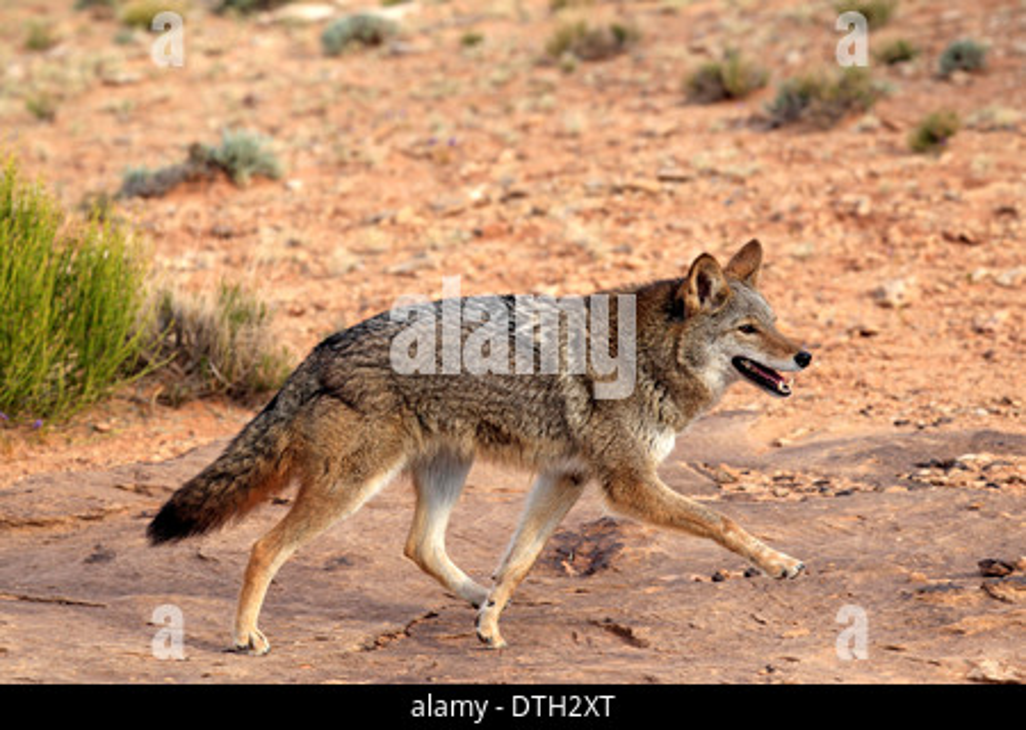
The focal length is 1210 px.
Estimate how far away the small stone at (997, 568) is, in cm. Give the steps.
Edge pixels: (977, 567), (1016, 567)
Real size ≈ 19.3 cm
Size in pixels = 1016 − 977 = 39 px
Depth = focal length × real size ÷ size in pixels = 1210 × 19.3 ÷ 39 = 598.8 cm
